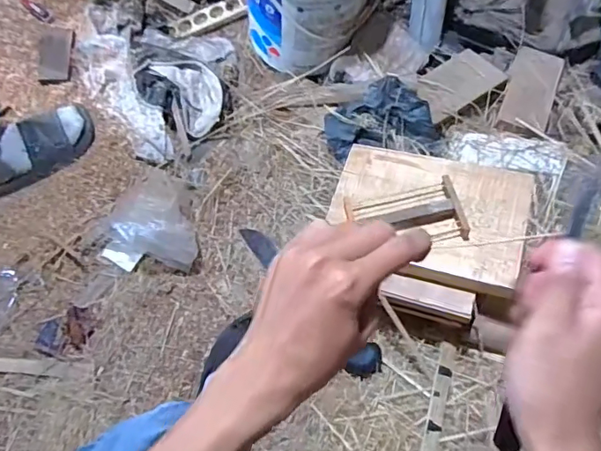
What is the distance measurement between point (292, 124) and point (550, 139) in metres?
0.532

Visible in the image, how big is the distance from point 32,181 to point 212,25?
55.9 centimetres

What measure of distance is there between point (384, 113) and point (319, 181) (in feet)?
0.656

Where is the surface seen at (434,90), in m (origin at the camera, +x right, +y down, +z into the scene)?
(0.281, -0.285, 1.054)

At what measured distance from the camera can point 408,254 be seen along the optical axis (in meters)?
0.287

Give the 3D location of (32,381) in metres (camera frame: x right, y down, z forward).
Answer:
(-0.446, 0.260, 0.832)

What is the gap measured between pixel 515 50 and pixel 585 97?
0.593 ft

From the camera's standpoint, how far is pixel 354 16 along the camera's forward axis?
1.034m

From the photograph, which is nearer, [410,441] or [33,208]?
[410,441]

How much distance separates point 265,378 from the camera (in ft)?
0.927

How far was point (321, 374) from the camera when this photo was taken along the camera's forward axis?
0.284m

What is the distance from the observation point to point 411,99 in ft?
3.318

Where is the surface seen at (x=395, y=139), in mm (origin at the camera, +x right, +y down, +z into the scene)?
(197, -178, 1039)

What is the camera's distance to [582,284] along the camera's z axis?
28.2cm

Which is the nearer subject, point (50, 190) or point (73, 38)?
point (50, 190)

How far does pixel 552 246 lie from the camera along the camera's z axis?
1.007 ft

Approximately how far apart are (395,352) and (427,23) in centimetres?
71.7

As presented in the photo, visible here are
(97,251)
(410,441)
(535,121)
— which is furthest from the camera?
(535,121)

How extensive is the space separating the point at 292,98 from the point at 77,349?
26.11 inches

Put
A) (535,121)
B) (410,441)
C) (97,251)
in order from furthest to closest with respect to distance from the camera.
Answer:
(535,121) → (97,251) → (410,441)

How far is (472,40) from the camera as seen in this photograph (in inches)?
44.83

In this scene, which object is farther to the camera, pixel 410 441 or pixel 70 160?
pixel 70 160

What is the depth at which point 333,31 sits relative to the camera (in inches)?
40.84
